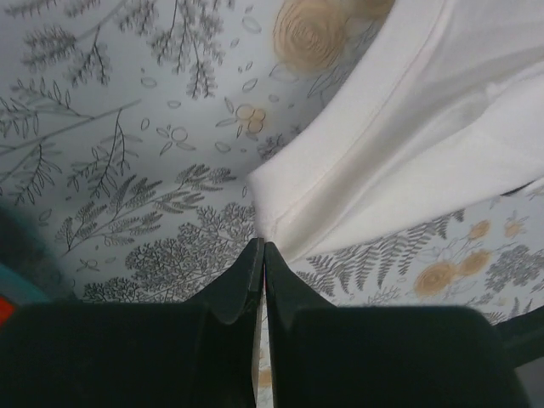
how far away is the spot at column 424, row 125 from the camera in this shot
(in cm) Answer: 17.5
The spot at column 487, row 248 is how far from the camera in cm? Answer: 29.4
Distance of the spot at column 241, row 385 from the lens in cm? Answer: 6.5
